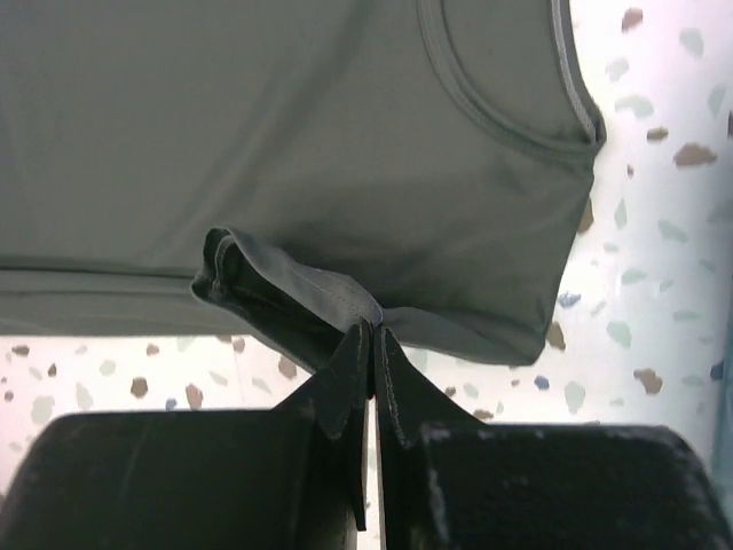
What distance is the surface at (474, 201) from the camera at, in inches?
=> 9.8 in
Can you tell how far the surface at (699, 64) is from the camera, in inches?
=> 8.7 in
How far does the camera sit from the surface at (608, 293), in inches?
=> 10.0 in
